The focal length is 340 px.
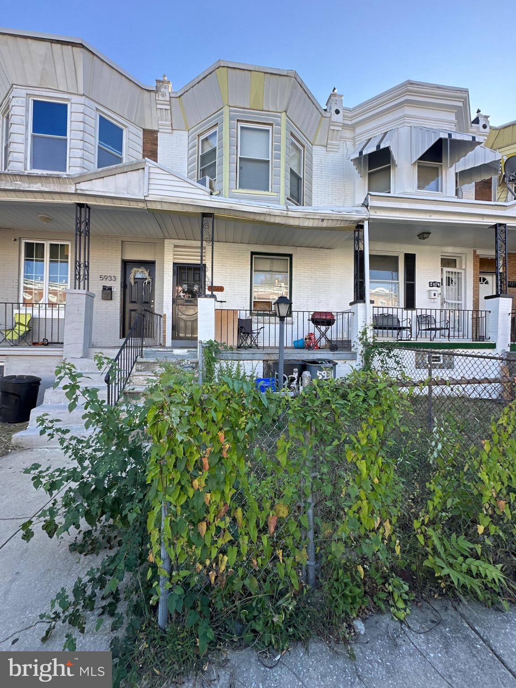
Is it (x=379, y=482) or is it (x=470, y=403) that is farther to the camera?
(x=470, y=403)

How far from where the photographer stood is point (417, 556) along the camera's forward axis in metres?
2.16

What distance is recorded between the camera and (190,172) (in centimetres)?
945

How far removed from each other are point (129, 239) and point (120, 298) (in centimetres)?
160

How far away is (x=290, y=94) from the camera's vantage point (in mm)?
8570

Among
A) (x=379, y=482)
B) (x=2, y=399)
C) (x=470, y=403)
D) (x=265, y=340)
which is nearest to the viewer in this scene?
(x=379, y=482)

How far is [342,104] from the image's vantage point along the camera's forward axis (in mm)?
10133

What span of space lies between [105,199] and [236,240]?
3.43m

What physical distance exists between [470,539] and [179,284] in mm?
8368

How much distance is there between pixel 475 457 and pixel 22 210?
359 inches

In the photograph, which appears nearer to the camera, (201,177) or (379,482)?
(379,482)

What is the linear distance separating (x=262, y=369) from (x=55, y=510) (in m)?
5.67

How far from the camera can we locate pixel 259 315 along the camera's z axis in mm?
9297

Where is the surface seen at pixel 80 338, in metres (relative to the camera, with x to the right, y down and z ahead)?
(-3.50, -0.10, 6.65)

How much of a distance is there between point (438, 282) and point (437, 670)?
1038 cm

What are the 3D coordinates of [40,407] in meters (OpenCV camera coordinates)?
(-3.58, 1.04, 5.53)

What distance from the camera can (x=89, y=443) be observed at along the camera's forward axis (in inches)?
91.6

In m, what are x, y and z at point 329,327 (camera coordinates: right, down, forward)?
(1.93, -0.44, 9.09)

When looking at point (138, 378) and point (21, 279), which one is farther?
point (21, 279)

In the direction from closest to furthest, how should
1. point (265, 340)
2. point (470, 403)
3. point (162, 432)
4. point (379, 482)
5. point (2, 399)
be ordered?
1. point (162, 432)
2. point (379, 482)
3. point (470, 403)
4. point (2, 399)
5. point (265, 340)

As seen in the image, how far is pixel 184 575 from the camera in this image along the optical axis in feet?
5.25

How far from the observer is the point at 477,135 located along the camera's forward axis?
1096 centimetres

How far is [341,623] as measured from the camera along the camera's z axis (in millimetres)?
1770
